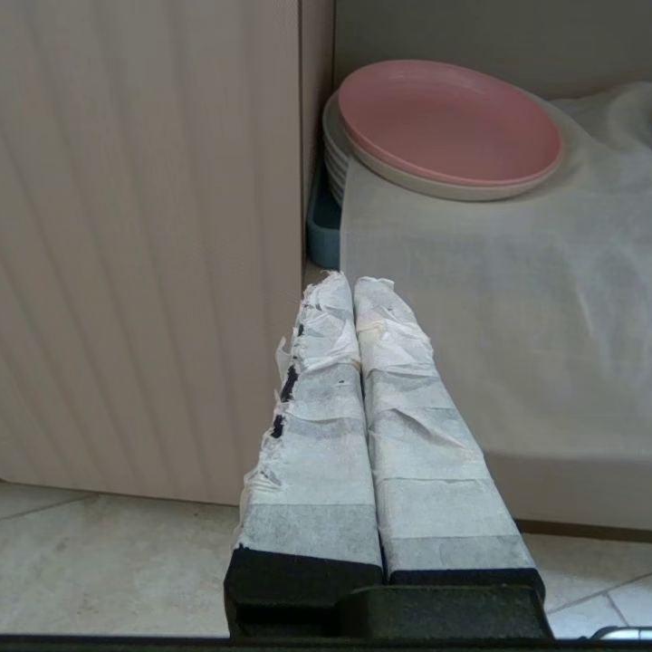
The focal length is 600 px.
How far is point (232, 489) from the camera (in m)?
0.739
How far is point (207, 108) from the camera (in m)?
0.388
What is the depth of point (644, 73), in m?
0.699
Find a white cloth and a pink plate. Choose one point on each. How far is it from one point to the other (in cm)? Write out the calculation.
White cloth: at (649, 306), depth ≈ 48.7 cm
Pink plate: at (444, 120), depth ≈ 56.7 cm
Difference across the image ≈ 23.5 cm
Depth difference = 56.7 - 48.7 = 8.0 cm
Distance = sqrt(difference across the image^2 + depth difference^2) = sqrt(23.5^2 + 8.0^2) = 24.8 cm
